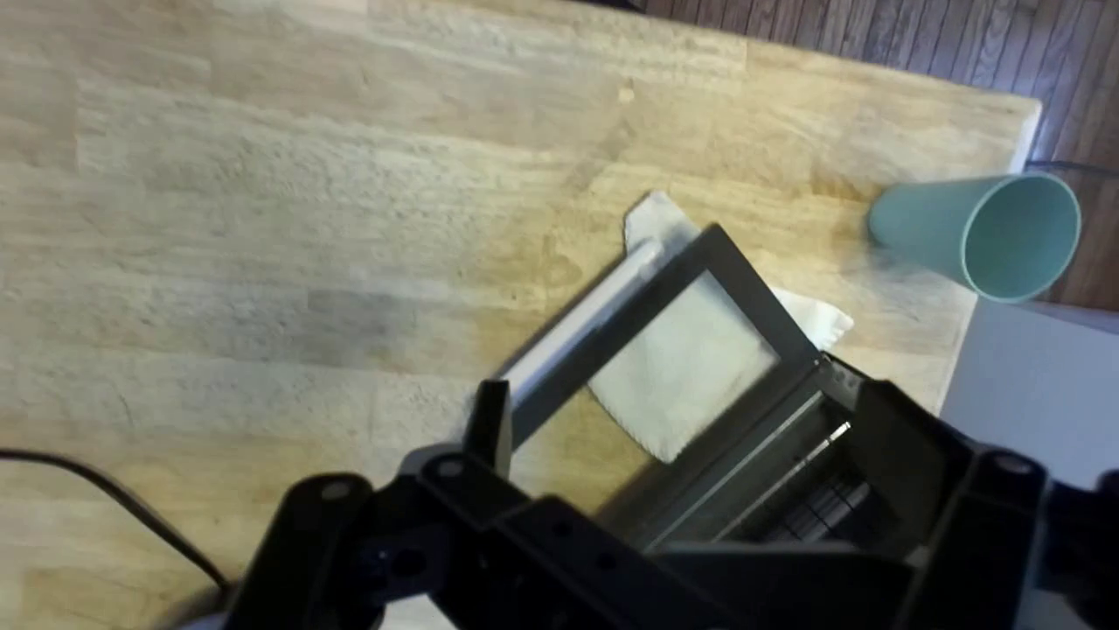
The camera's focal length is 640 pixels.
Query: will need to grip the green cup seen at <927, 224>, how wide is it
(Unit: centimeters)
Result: 8.5 cm
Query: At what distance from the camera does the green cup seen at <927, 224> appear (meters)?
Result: 0.474 m
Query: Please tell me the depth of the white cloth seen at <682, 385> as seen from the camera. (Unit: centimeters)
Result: 54.1 cm
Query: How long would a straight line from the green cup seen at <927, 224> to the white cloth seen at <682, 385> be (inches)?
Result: 8.7 in
